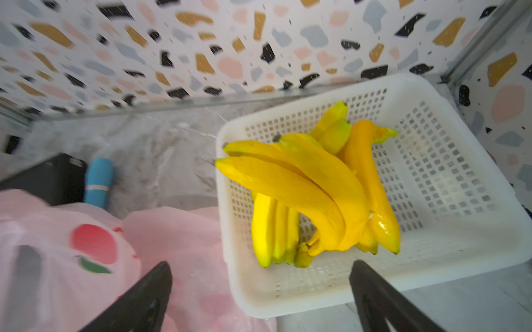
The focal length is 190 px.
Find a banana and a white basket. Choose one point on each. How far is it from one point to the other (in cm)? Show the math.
Banana: at (263, 223), depth ≈ 26.0 cm
White basket: at (466, 224), depth ≈ 24.0 cm
Difference across the image ≈ 26.3 cm
Depth difference = 26.0 - 24.0 = 2.0 cm
Straight-line distance = √(difference across the image² + depth difference²) = √(26.3² + 2.0²) = 26.4 cm
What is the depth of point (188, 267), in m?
0.339
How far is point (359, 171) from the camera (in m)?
0.258
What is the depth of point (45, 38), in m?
0.381
